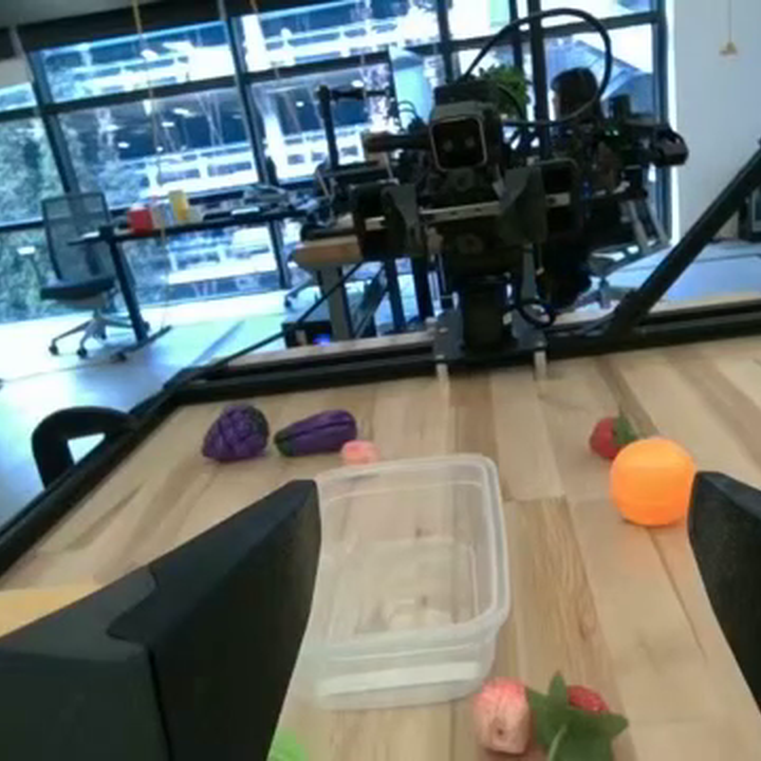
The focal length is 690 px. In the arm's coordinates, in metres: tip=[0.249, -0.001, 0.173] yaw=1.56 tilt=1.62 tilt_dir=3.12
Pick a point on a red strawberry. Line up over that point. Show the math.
Red strawberry: pixel (584, 698)
Going straight down, the gripper lands: below the picture
Gap right in the picture: about 0.032 m
Gap up in the picture: about 0.138 m
Picture right, in the arm's axes = (cos(yaw), sin(yaw)) = (cos(1.56), sin(1.56)) = (0.011, 1.000)
Picture up, in the arm's axes = (-sin(yaw), cos(yaw)) = (-1.000, 0.011)
Move = gap right * picture right + gap up * picture up = 0.032 * (0.011, 1.000) + 0.138 * (-1.000, 0.011) = (-0.138, 0.034) m
New position = tip + move = (0.249, -0.001) + (-0.138, 0.034) = (0.111, 0.033) m
Distance to move = sqrt((-0.138)^2 + 0.034^2) = 0.142 m
Lined up to begin with (within 0.02 m)? 0.142 >= 0.02, so no
